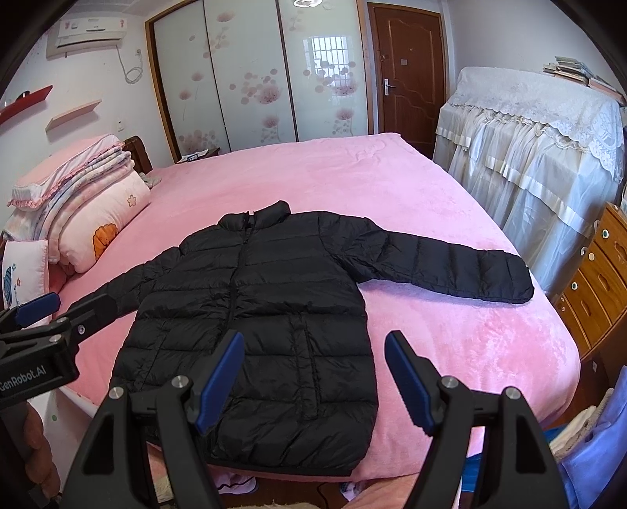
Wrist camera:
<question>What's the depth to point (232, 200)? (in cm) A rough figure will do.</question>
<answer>84cm</answer>
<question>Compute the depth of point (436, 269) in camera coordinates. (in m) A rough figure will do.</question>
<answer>0.42m</answer>
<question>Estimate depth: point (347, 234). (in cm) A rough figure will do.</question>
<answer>51cm</answer>
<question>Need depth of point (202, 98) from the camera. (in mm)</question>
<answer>1702mm</answer>
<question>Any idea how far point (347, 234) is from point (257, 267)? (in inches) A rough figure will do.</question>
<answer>8in</answer>
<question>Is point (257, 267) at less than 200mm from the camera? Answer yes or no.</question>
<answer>no</answer>
